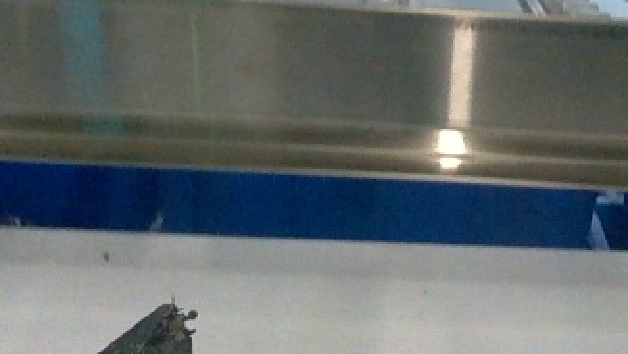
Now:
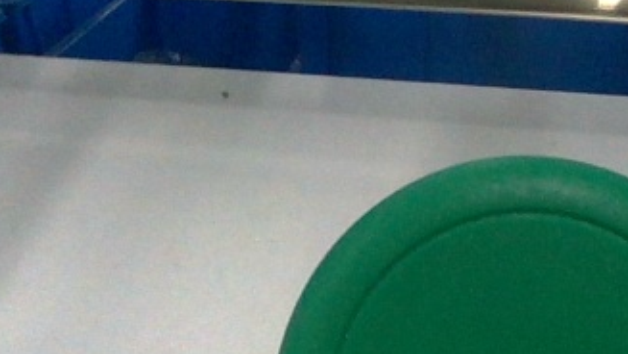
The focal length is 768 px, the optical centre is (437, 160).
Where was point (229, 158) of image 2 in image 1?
[112, 318]
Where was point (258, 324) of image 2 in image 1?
out of view
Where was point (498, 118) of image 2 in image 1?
[372, 269]
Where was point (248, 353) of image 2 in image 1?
out of view
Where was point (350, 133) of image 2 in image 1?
[233, 289]
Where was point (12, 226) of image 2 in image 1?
out of view
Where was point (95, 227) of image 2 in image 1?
out of view
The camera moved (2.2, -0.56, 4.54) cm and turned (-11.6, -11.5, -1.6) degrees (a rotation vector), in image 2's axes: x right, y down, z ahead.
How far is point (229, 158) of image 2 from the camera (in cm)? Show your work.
Match in image 1: (112, 318)
Lens distortion: small
Without the rotation = (112, 318) rotated by (11.6, 11.5, 1.6) degrees = (284, 149)
Parallax in x = 284 - 229 = 55 px
Pixels from centre = 284 - 437 = -153 px
Depth = (focal length * move right - pixels from centre * move ahead) / parallax = (768 * 2.2 - (-153) * 4.54) / 55 = (1689.6 - (-694.62)) / 55 = 2384.22 / 55 = 43.3 cm
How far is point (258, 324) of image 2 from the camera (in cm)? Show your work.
Match in image 1: out of view, so can't triangulate
Depth by eye ~ 36.0 cm
